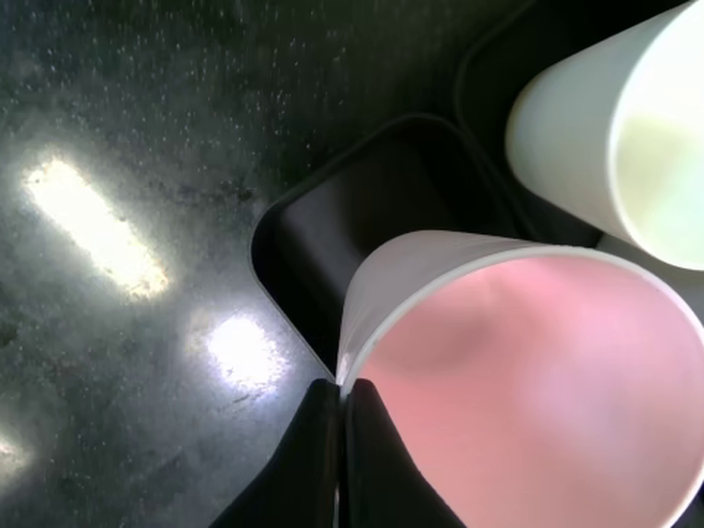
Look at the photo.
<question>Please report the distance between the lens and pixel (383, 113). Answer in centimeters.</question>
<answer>approximately 20.0 centimeters</answer>
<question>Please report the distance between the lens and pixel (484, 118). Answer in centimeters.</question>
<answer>approximately 20.2 centimeters</answer>
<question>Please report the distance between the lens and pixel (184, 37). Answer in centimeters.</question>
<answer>approximately 17.9 centimeters</answer>
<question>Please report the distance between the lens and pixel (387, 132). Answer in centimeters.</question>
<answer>approximately 20.1 centimeters</answer>
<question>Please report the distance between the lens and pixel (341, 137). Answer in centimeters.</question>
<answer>approximately 19.9 centimeters</answer>
